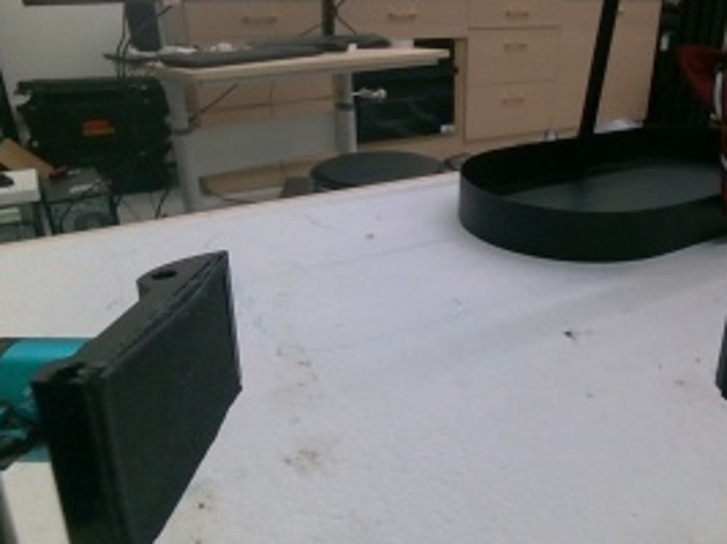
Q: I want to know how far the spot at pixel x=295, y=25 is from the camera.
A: 247.7 centimetres
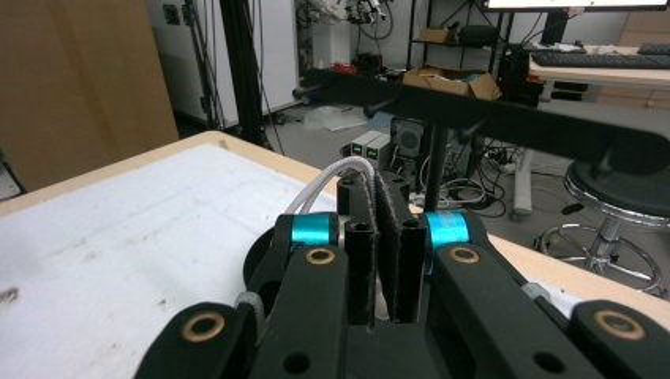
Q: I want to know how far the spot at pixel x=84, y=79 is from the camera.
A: 154.7 centimetres
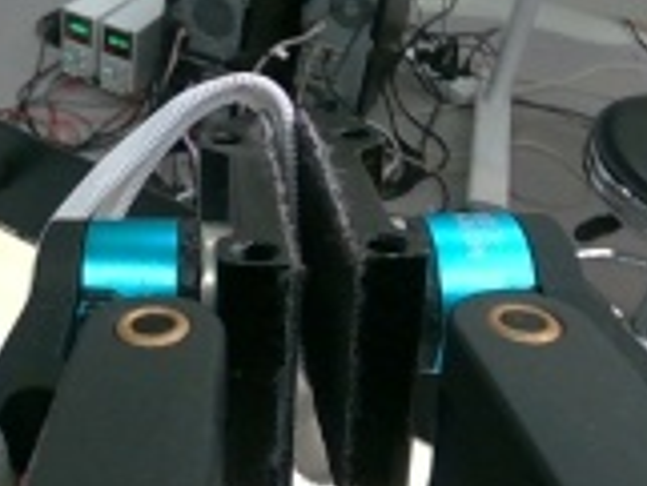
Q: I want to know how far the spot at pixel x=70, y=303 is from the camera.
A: 7.7 centimetres
